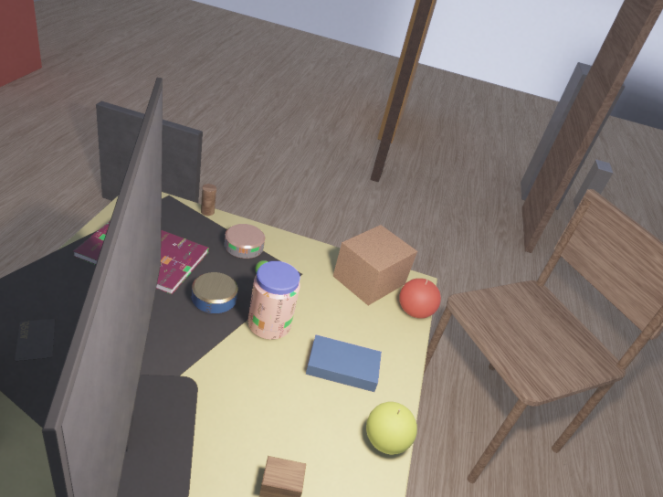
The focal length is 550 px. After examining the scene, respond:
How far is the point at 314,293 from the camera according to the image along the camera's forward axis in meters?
1.130

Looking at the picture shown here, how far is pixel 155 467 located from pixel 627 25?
2.626 metres

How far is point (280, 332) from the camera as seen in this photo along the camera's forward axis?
99.6 centimetres

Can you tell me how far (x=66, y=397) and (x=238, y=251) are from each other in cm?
80.6

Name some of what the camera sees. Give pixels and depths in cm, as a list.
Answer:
- box (373, 264): 109.0 cm
- cylinder (208, 199): 123.6 cm
- block (283, 480): 76.6 cm
- can (214, 292): 102.3 cm

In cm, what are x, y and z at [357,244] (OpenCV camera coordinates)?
(5.3, -0.8, 113.1)

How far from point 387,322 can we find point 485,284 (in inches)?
66.68

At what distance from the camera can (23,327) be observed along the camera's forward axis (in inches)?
36.15

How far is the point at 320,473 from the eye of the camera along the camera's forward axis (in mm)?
824

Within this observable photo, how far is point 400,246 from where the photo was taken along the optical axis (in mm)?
1155

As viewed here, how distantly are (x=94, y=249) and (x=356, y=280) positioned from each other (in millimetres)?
524

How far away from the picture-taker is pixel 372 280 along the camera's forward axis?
1.100 meters

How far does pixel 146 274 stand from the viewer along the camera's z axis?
746mm

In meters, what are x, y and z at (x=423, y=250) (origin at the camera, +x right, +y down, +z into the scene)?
(0.462, 0.012, 2.798)

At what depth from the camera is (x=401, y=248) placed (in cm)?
115.1

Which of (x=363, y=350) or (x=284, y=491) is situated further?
(x=363, y=350)

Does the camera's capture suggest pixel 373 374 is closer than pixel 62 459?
No

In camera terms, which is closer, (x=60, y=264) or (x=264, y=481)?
(x=264, y=481)
